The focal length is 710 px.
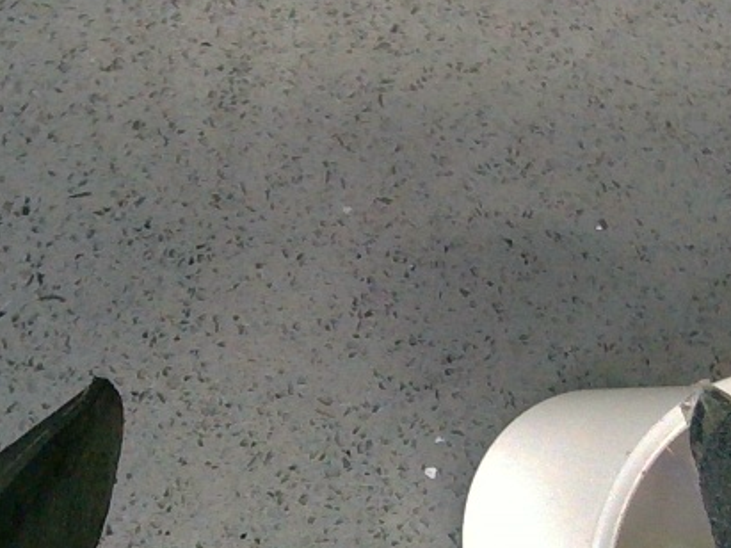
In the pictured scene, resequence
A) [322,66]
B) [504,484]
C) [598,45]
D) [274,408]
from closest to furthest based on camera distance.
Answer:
[504,484] → [274,408] → [322,66] → [598,45]

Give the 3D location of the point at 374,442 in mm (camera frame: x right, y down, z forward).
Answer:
(2, 49, 210)

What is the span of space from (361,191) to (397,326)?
0.044m

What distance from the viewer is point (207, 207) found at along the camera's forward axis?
212 mm

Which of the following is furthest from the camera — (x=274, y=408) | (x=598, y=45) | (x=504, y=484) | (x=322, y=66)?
(x=598, y=45)

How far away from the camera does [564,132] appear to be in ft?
0.795

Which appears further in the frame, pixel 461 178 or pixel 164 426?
pixel 461 178

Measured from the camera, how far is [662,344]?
0.235 metres

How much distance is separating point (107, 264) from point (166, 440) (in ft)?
0.174

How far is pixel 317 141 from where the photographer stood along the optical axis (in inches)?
8.78

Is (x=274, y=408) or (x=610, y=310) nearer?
(x=274, y=408)

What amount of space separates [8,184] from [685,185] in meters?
0.220

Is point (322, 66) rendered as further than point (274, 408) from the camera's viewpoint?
Yes

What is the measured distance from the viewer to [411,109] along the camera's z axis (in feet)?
0.761

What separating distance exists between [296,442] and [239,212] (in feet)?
0.229

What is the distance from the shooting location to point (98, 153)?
0.208 metres

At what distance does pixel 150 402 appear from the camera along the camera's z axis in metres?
0.199

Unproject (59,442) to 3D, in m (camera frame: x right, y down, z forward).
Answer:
(-0.037, 0.020, 0.084)

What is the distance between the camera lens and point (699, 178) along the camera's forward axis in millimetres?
250

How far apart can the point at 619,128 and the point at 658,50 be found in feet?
0.120

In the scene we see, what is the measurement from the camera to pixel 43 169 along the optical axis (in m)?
0.204

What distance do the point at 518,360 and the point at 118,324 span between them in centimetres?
12.1

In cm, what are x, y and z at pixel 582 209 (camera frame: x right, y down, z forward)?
(7.2, -2.2, 23.8)
